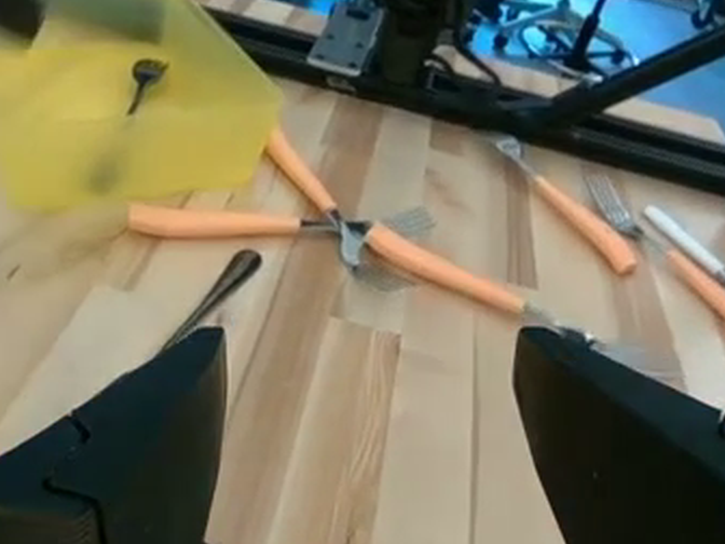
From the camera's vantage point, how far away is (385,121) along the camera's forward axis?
0.617 metres

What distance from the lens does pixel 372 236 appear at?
46.5 centimetres

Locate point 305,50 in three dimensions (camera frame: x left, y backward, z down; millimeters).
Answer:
(57, -671, -216)

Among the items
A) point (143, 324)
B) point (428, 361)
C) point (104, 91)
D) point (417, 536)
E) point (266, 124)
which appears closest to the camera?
point (417, 536)

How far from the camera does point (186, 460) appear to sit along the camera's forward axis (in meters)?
0.083

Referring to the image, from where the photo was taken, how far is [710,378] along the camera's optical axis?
455 mm

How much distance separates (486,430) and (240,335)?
0.460 ft

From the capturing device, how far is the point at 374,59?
64.6 centimetres

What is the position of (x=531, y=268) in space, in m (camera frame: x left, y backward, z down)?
(-0.117, -0.498, -0.003)

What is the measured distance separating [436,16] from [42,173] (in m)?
0.364

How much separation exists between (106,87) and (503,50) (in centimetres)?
255.5

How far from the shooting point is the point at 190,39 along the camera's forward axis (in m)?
0.569

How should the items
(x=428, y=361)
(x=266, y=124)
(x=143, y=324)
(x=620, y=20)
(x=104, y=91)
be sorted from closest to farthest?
(x=143, y=324), (x=428, y=361), (x=266, y=124), (x=104, y=91), (x=620, y=20)

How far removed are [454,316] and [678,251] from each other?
0.229m

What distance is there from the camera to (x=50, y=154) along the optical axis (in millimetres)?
393

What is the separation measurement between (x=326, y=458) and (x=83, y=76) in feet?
1.267

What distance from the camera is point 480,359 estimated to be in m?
0.416

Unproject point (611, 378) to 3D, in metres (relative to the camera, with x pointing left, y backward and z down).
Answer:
(-0.030, -0.089, 0.013)

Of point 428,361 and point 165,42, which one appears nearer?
point 428,361

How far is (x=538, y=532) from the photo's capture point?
1.110 ft

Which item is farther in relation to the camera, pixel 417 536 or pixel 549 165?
pixel 549 165

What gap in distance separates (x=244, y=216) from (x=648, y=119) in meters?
0.510

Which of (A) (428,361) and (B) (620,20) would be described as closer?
(A) (428,361)
